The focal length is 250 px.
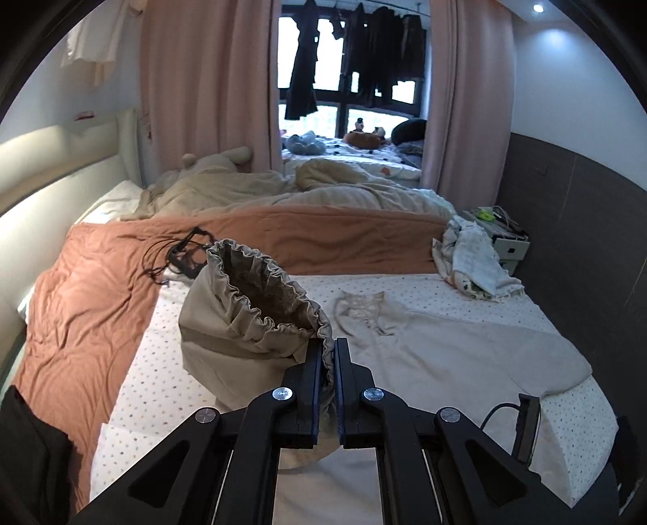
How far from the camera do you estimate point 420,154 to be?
1552 millimetres

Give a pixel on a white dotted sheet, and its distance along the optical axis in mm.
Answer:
(425, 291), 703 mm

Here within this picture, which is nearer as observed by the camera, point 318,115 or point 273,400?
point 273,400

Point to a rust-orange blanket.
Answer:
(93, 307)

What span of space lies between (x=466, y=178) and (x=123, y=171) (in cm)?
220.8

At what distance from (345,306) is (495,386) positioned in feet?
1.36

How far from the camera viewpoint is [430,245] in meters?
0.87

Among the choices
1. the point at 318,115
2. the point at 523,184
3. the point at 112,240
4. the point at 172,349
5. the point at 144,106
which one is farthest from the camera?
the point at 318,115

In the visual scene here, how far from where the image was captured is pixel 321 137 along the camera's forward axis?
1910 millimetres

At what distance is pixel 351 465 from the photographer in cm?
30.9

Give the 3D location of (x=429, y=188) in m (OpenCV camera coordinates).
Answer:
(0.676, -0.596, 1.422)

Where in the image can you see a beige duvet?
(283, 190)

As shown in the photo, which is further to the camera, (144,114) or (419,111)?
(419,111)

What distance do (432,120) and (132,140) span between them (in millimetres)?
1822

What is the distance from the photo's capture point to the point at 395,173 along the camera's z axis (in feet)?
4.83

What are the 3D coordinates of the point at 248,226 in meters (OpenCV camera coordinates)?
(-0.231, -0.166, 0.726)

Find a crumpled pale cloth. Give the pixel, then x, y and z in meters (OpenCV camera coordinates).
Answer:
(469, 259), at (0.515, -0.077, 0.772)

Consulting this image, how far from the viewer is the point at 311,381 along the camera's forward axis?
3.15 inches

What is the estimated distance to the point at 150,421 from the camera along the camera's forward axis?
0.32 m

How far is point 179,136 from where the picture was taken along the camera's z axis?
1.09 meters

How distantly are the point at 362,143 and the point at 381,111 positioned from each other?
1.809ft
